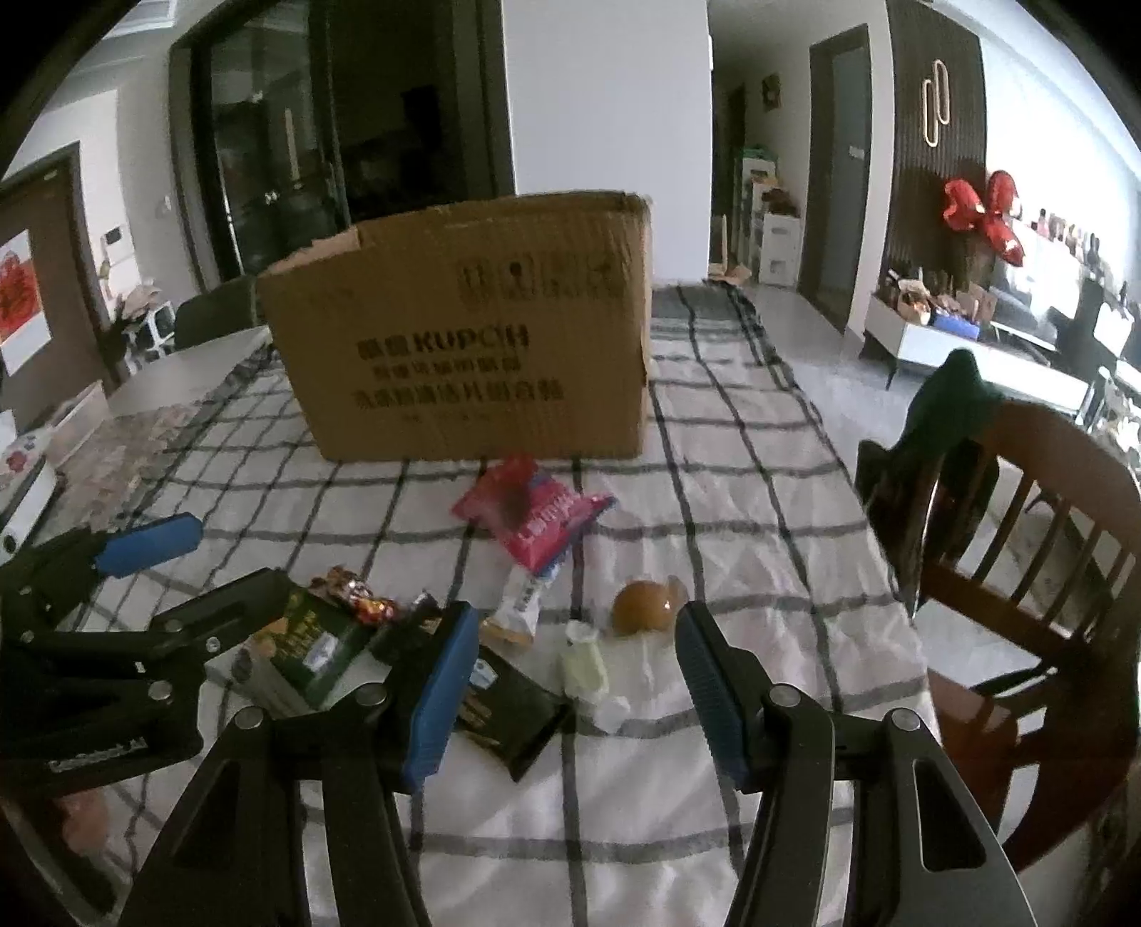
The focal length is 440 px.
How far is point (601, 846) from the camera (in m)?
0.12
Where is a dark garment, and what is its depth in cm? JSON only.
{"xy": [948, 399], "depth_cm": 25.4}
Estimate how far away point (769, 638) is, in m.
0.18
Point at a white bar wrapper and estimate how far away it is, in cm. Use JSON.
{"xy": [520, 606], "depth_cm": 19.0}
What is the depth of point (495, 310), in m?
0.21
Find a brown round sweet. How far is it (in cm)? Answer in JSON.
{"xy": [642, 606], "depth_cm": 18.4}
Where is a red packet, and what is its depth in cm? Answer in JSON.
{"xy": [535, 517], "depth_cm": 21.5}
